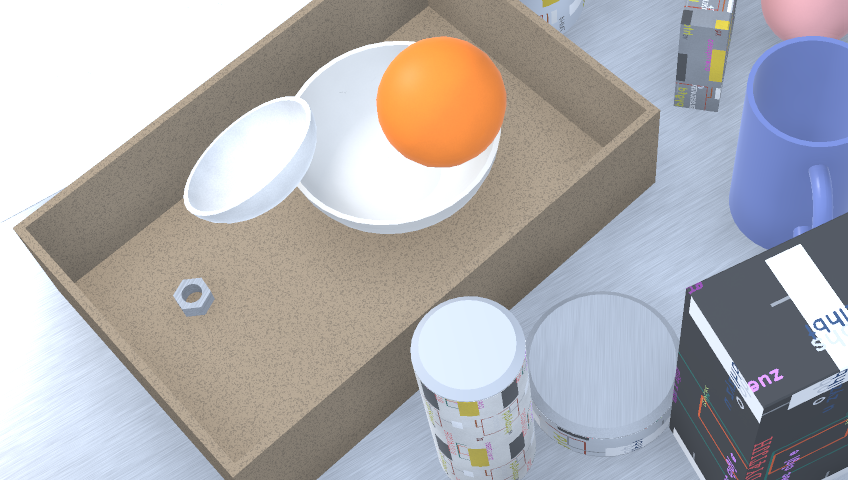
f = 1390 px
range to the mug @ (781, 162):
28.0 inches
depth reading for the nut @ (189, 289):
31.8 inches
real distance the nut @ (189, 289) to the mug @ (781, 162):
13.4 inches
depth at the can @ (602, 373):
28.5 inches
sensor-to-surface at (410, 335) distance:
28.1 inches
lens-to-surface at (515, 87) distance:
33.8 inches
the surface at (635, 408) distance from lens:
28.1 inches
